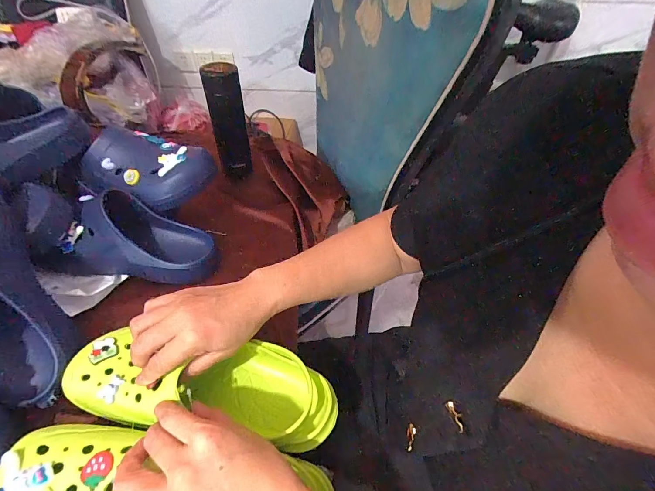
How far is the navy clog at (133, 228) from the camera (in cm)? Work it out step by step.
Edge pixels: (26, 227), (216, 245)
Real size ≈ 28.3 cm
Size in the image = √((216 − 26)² + (245 − 227)²) = 191 px
Focal length ≈ 330 px
Depth = focal length × real size ÷ size in the image = 330 × 28.3 ÷ 191 = 48.9 cm
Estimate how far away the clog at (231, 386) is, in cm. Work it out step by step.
Edge pixels: (67, 365), (337, 412)
Real size ≈ 29.6 cm
Size in the image = √((337 − 67)² + (412 − 365)²) = 274 px
Depth = focal length × real size ÷ size in the image = 330 × 29.6 ÷ 274 = 35.6 cm
